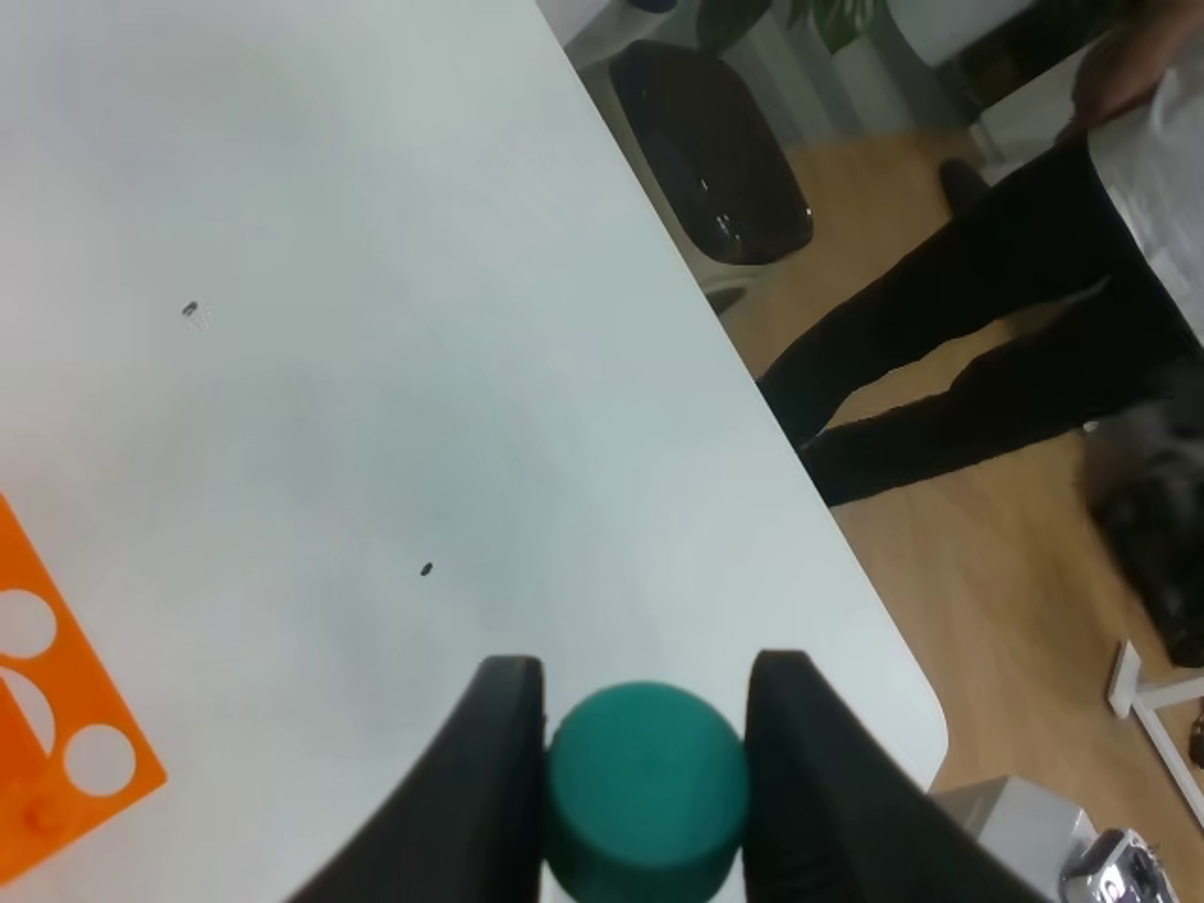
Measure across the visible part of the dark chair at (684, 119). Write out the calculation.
Physical size ≈ 31.6 cm
Opposite edges: (640, 41), (768, 265)
Size in pixels = sqrt((768 - 640)^2 + (265 - 41)^2) = 258 px
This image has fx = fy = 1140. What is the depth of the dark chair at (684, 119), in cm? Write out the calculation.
Depth = focal length * physical size / size in pixels = 1140 * 31.6 / 258 = 139.6 cm
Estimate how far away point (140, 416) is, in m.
0.37
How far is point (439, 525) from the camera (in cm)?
44.4
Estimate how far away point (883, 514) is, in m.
2.60
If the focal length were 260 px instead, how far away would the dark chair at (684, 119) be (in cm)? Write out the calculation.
Depth = focal length * physical size / size in pixels = 260 * 31.6 / 258 = 31.8 cm
